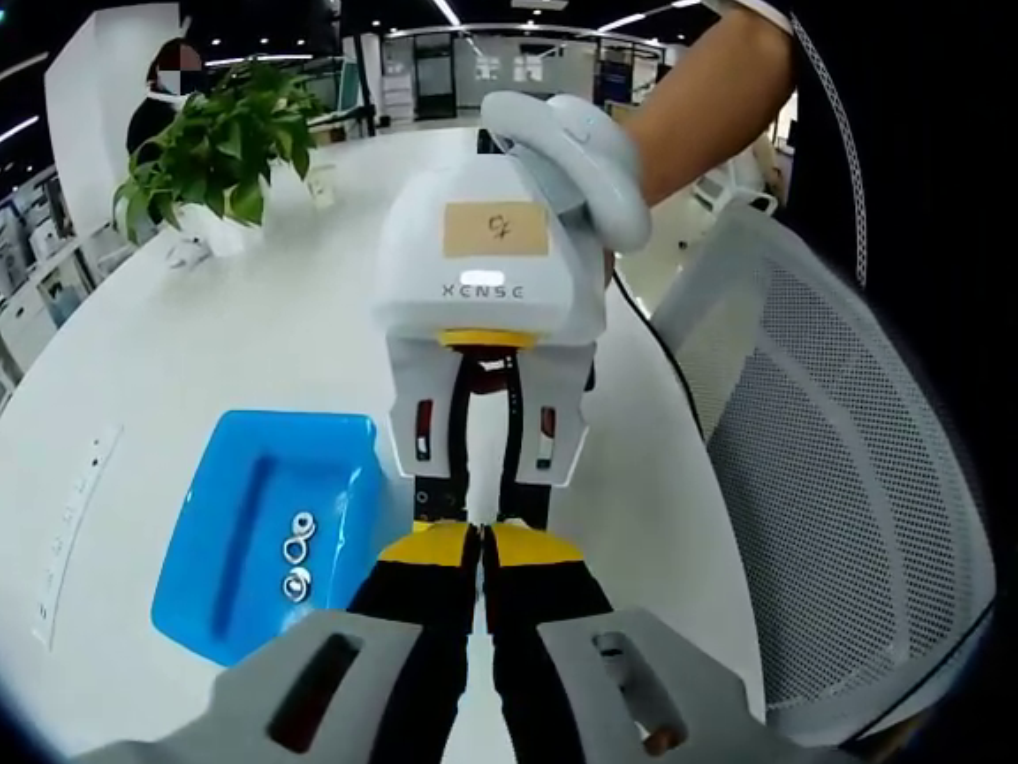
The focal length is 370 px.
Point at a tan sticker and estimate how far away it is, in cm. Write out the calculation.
Position in the image: (499, 229)
Edges: (444, 229), (546, 229)
Span in pixels = 546 - 444 = 102 px
Actual span ≈ 2.5 cm
Depth = focal length · actual span / span in pixels = 370 · 2.5 / 102 = 9.1 cm
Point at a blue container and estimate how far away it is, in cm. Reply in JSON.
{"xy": [271, 467], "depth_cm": 24.5}
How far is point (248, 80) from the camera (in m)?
0.392
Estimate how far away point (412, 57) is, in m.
4.694
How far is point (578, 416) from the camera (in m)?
0.152
